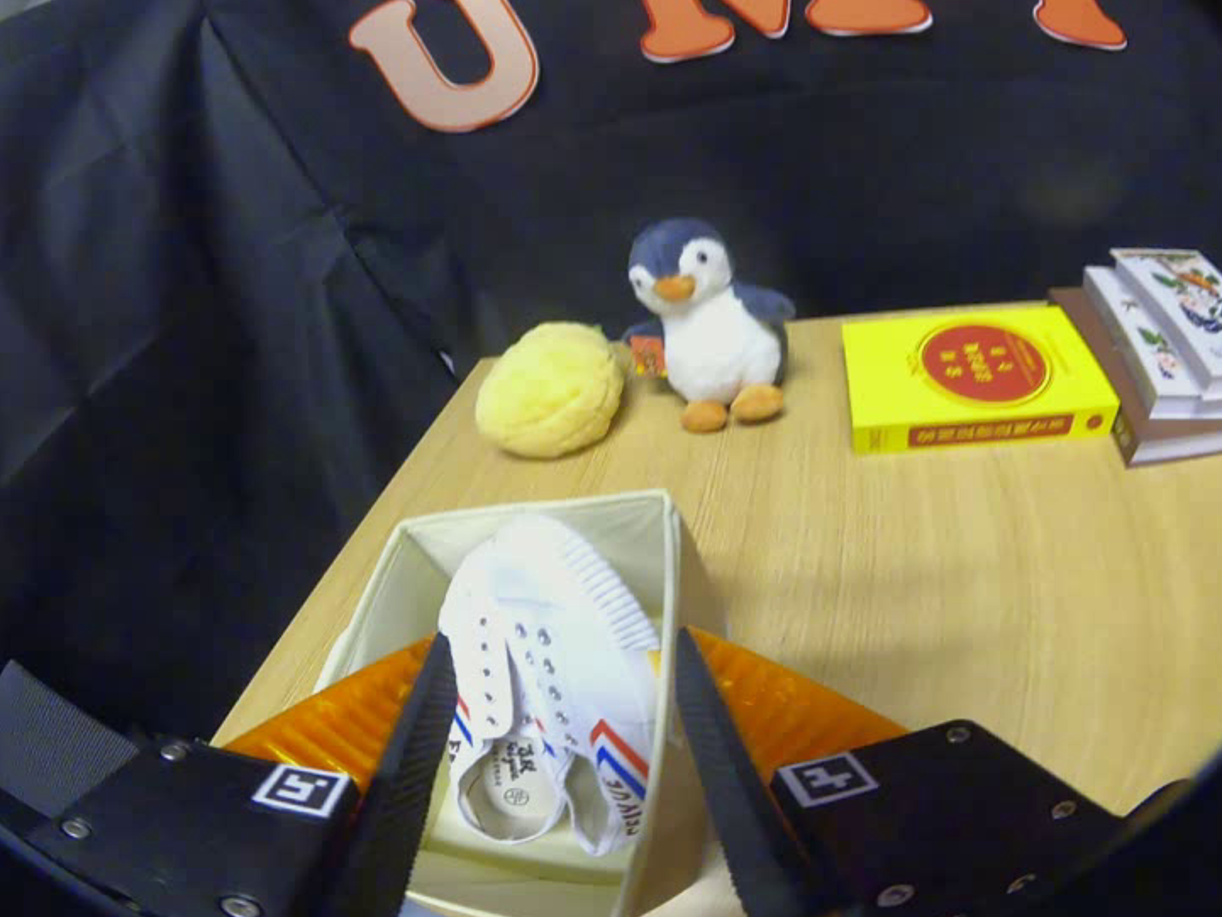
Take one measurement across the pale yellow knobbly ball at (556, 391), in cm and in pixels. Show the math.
True size ≈ 14.7 cm
Edges: (487, 374), (620, 408)
Size in pixels = √((620 − 487)² + (408 − 374)²) = 137 px
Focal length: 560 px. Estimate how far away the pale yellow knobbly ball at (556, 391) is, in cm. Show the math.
Distance from the camera = focal length × true size / size in pixels = 560 × 14.7 / 137 = 60.1 cm
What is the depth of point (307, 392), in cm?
101.3
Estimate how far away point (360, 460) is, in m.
1.08
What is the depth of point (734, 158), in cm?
62.3
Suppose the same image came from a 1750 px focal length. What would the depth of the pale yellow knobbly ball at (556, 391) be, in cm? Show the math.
Distance from the camera = focal length × true size / size in pixels = 1750 × 14.7 / 137 = 187.8 cm
